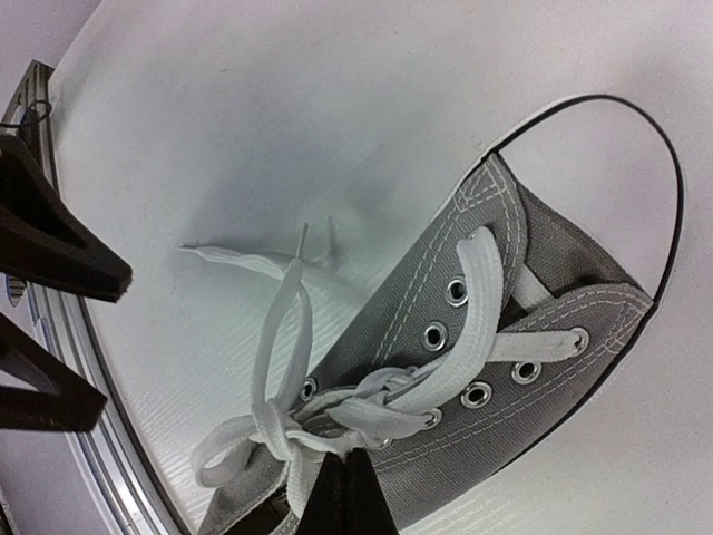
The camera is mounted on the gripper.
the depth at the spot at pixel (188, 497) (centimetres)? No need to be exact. In camera coordinates, the spot at pixel (188, 497) has a depth of 21 cm.
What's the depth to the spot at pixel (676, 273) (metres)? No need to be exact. In camera coordinates, the spot at pixel (676, 273) has a depth of 0.12 m.
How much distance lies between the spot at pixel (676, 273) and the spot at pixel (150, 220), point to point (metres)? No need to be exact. The direct distance between the spot at pixel (676, 273) and the spot at pixel (150, 220) works out to 0.30 m.
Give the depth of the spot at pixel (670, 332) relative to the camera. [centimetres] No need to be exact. Relative to the camera, the spot at pixel (670, 332) sits at a depth of 11 cm.
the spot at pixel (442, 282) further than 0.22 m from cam Nope
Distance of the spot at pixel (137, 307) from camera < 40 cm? Yep
